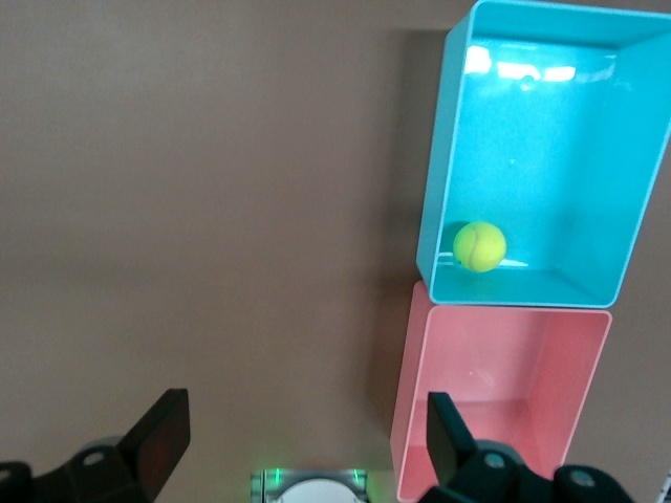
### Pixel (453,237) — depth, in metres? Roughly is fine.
0.56 metres

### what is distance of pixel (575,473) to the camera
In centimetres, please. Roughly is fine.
10 centimetres

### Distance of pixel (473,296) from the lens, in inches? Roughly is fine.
20 inches

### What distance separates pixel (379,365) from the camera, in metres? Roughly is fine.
0.62 metres

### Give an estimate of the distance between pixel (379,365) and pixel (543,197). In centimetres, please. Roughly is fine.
34 centimetres

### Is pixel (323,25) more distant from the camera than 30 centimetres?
Yes

